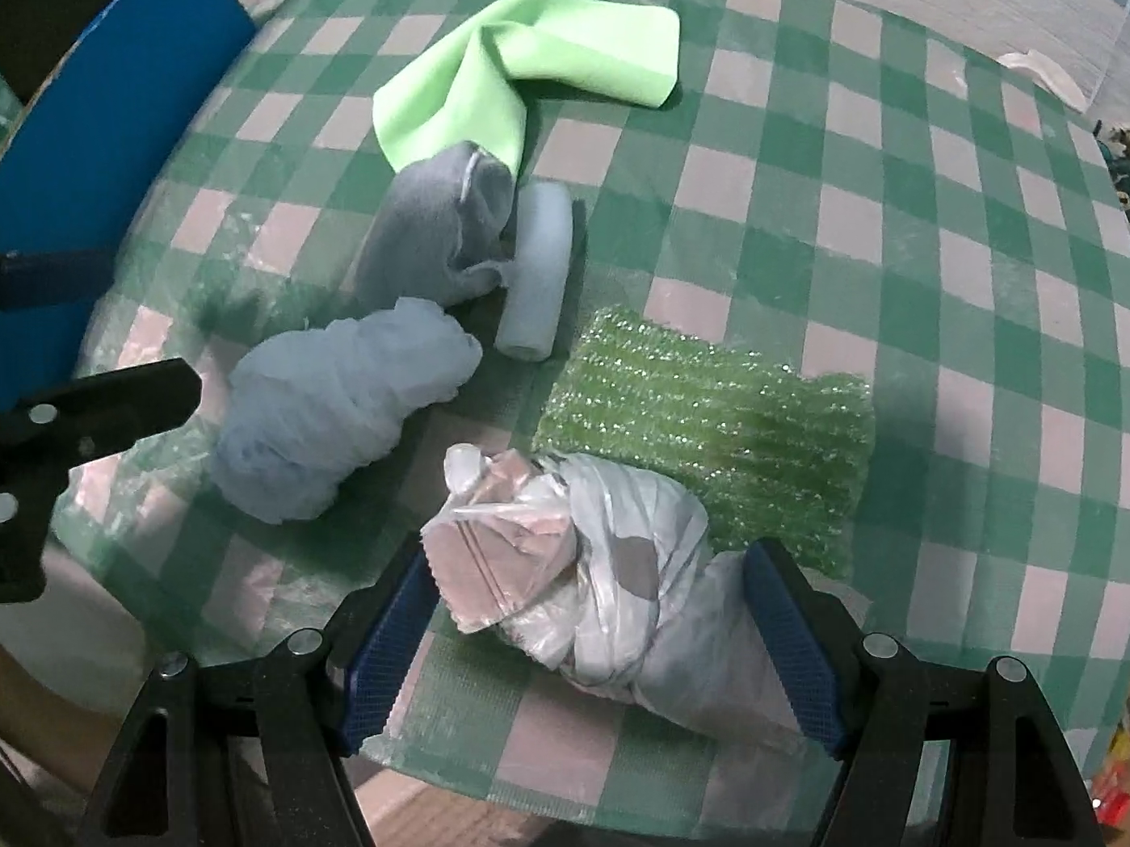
Which object has the greater depth, the green cloth or the green bubble wrap?
=> green cloth
Which lies at a shorter distance from the camera: the desk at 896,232 or the grey sock roll at 435,232?
=> grey sock roll
is the white roll at 538,269 thinner than 4cm across
=> yep
For the log: distance between the white roll at 538,269 and the desk in cm? Just the number.
=> 15.1
Let me check the distance from the green bubble wrap at 718,419 to the grey sock roll at 435,232. Measure in cm. Just the number.
=> 10.3
